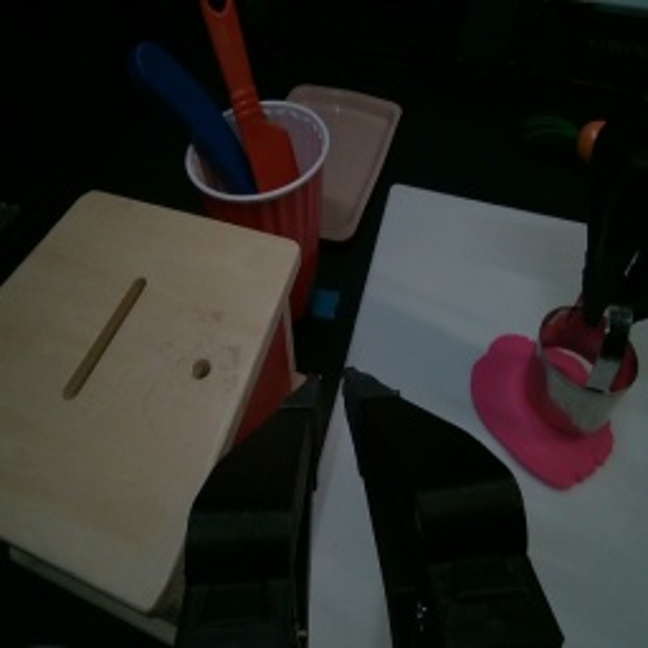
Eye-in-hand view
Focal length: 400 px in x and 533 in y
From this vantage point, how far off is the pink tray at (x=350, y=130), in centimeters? 46.6 cm
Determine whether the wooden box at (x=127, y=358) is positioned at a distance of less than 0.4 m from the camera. Yes
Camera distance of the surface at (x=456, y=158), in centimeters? 43.0 cm
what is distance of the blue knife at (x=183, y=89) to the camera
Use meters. 0.246 m
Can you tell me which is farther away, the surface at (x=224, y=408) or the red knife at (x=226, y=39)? The red knife at (x=226, y=39)
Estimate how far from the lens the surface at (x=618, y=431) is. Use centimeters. 26.2 cm
